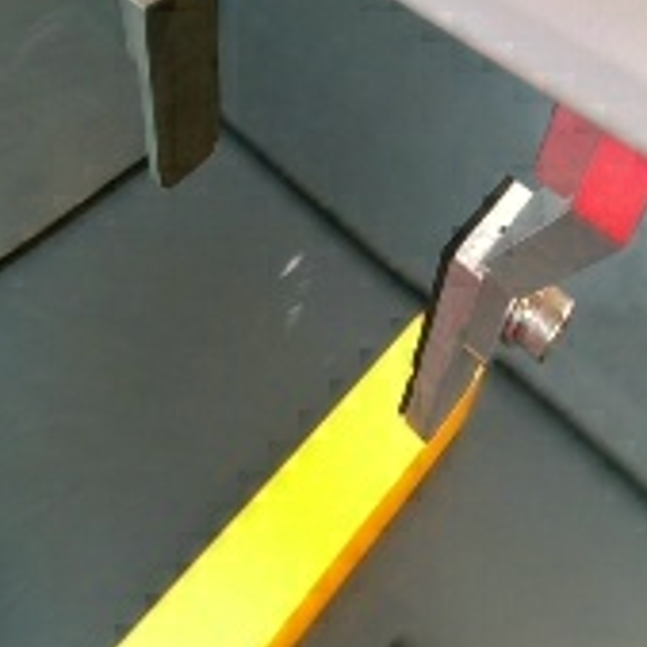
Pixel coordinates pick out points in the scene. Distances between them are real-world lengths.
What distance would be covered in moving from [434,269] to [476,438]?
0.273 feet

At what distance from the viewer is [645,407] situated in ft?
1.024

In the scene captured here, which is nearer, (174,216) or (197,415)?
(197,415)

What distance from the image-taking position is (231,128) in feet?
1.427

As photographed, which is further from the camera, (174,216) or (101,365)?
(174,216)

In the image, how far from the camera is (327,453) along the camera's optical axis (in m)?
0.260

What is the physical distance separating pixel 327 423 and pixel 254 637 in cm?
8.1

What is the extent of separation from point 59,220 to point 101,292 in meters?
0.054

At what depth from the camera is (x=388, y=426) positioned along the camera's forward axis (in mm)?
271

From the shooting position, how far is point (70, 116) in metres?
0.367

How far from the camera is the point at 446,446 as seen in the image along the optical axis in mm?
314

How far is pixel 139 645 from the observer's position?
207mm

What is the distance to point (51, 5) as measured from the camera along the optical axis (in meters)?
0.360

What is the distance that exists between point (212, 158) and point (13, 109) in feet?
0.424

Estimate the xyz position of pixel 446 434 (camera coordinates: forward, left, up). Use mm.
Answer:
(297, -59, -41)

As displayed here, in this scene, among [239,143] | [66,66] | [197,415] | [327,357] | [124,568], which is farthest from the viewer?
[239,143]

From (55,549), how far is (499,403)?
23.4 centimetres

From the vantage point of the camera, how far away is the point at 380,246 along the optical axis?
1.236ft

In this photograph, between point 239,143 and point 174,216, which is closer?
point 174,216

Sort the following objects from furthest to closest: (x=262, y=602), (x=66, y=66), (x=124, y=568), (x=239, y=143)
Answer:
(x=239, y=143)
(x=66, y=66)
(x=124, y=568)
(x=262, y=602)

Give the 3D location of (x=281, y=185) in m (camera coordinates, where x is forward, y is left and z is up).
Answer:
(0.409, 0.029, 0.069)

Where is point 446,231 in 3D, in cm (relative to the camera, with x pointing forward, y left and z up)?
(36.2, -7.0, 3.9)

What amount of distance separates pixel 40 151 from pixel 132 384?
0.133 m
